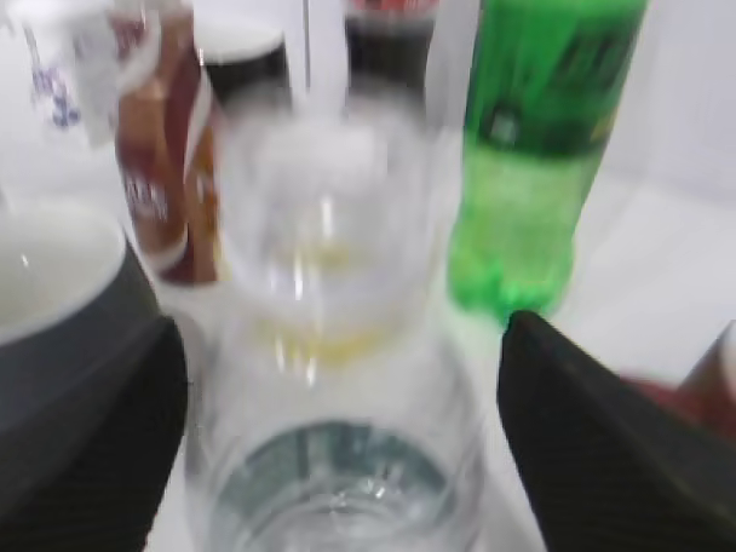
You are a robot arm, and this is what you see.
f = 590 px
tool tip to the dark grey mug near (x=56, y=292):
16 cm.
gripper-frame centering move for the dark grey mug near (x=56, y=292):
Left 11 cm / down 4 cm.
